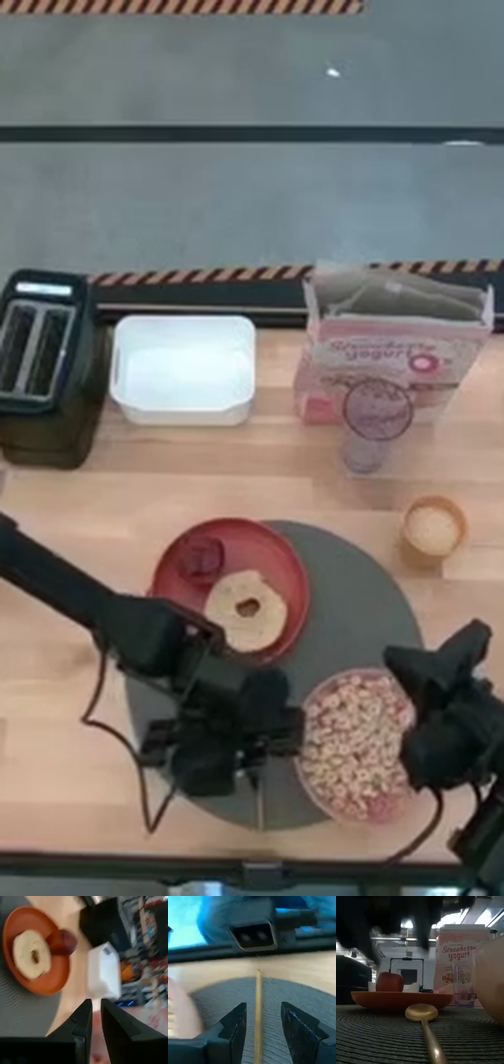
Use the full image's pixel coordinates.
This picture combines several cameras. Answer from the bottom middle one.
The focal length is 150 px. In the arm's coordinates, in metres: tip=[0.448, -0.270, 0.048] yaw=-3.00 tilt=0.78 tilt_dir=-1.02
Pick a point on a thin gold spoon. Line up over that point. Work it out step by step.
Thin gold spoon: pixel (258, 1008)
Going straight down, the gripper lands at: (278, 1016)
Gap right in the picture ≈ -0.022 m
Gap up in the picture ≈ 0.010 m
Picture right, in the arm's axes = (cos(yaw), sin(yaw)) = (cos(-3.00), sin(-3.00)) = (-0.990, -0.141)
Picture up, in the arm's axes = (-sin(yaw), cos(yaw)) = (0.141, -0.990)
Move = gap right × picture right + gap up × picture up = -0.022 × (-0.990, -0.141) + 0.010 × (0.141, -0.990) = (0.023, -0.007) m
New position = tip + move = (0.448, -0.270) + (0.023, -0.007) = (0.471, -0.277) m
Distance to move = √(0.023² + (-0.007)²) = 0.024 m
Lined up before the move (within 0.02 m)? 0.024 ≥ 0.02, so no
